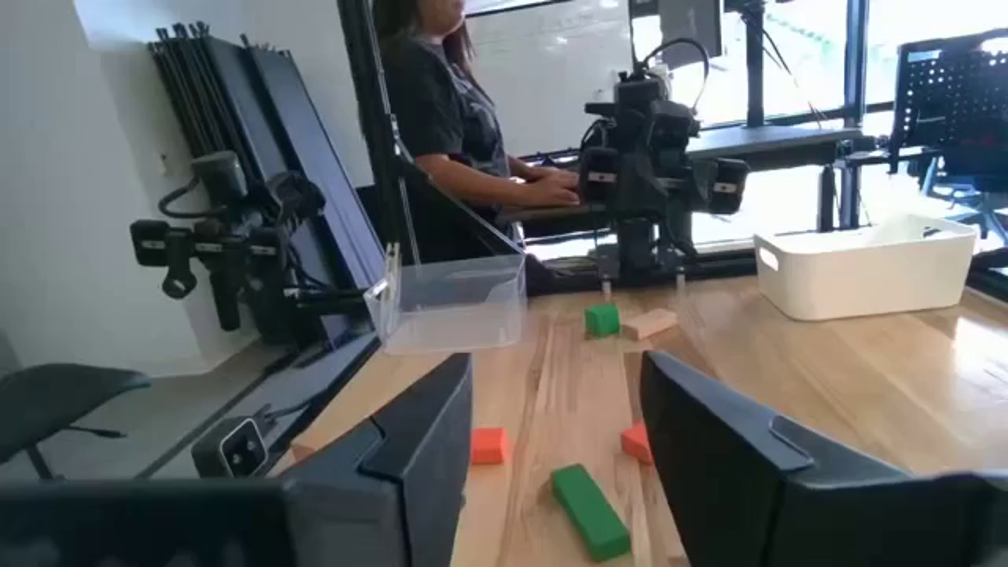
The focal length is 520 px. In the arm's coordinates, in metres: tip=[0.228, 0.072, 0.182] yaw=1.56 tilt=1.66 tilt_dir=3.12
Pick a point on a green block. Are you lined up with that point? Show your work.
Green block: pixel (604, 533)
Spot straight below the gripper: below the image
Gap right in the image ≈ 0.017 m
Gap up in the image ≈ 0.160 m
Image right, in the arm's axes = (cos(yaw), sin(yaw)) = (cos(1.56), sin(1.56)) = (0.011, 1.000)
Image up, in the arm's axes = (-sin(yaw), cos(yaw)) = (-1.000, 0.011)
Move = gap right × image right + gap up × image up = 0.017 × (0.011, 1.000) + 0.160 × (-1.000, 0.011) = (-0.160, 0.019) m
Goal = tip + move = (0.228, 0.072) + (-0.160, 0.019) = (0.068, 0.091) m
Length of the move = √((-0.160)² + 0.019²) = 0.161 m
Lined up (within 0.02 m)? 0.161 ≥ 0.02, so no
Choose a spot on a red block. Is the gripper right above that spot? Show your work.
Red block: pixel (635, 443)
Spot straight below the gripper: below the image
Gap right in the image ≈ 0.055 m
Gap up in the image ≈ 0.248 m
Image right, in the arm's axes = (cos(yaw), sin(yaw)) = (cos(1.56), sin(1.56)) = (0.011, 1.000)
Image up, in the arm's axes = (-sin(yaw), cos(yaw)) = (-1.000, 0.011)
Move = gap right × image right + gap up × image up = 0.055 × (0.011, 1.000) + 0.248 × (-1.000, 0.011) = (-0.247, 0.058) m
Goal = tip + move = (0.228, 0.072) + (-0.247, 0.058) = (-0.019, 0.130) m
Length of the move = √((-0.247)² + 0.058²) = 0.254 m
Lined up (within 0.02 m)? 0.254 ≥ 0.02, so no
